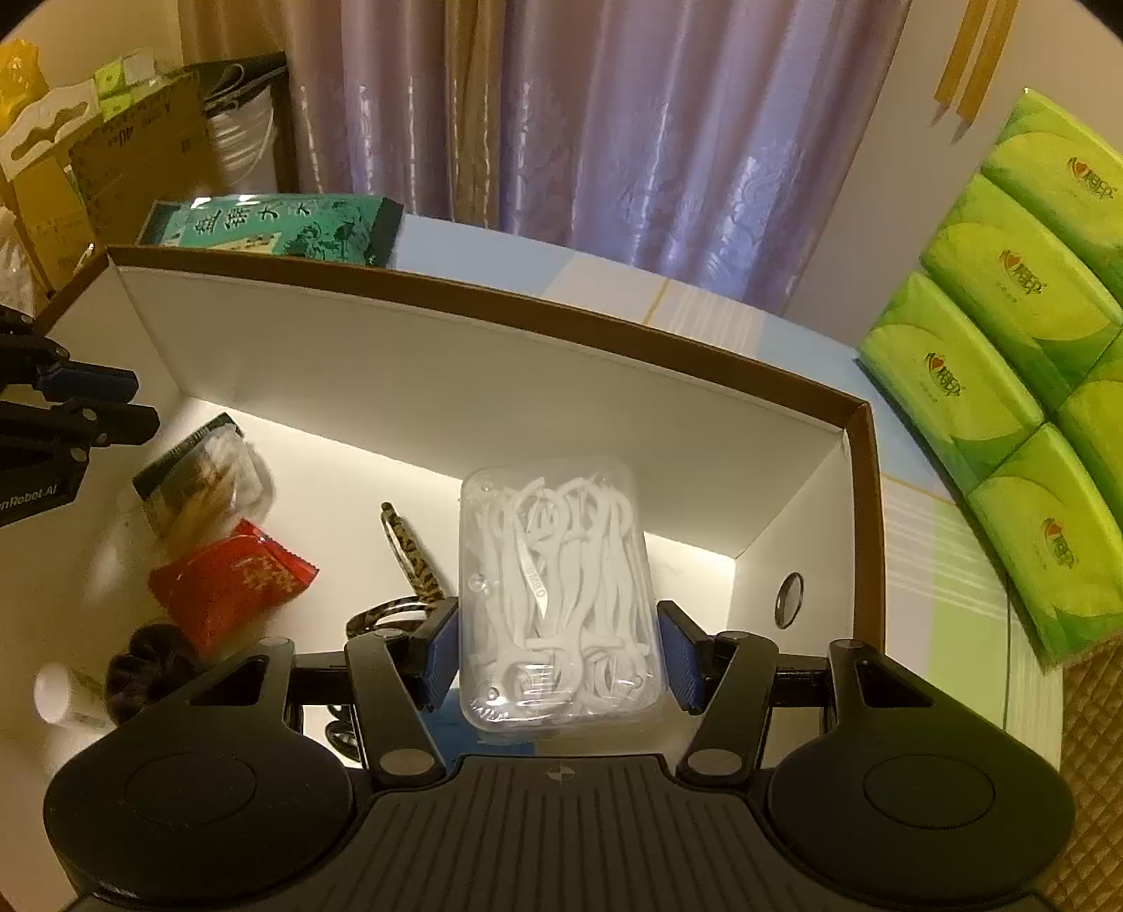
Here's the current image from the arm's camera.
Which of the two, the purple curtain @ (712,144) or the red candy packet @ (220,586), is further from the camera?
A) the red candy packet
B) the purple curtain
B
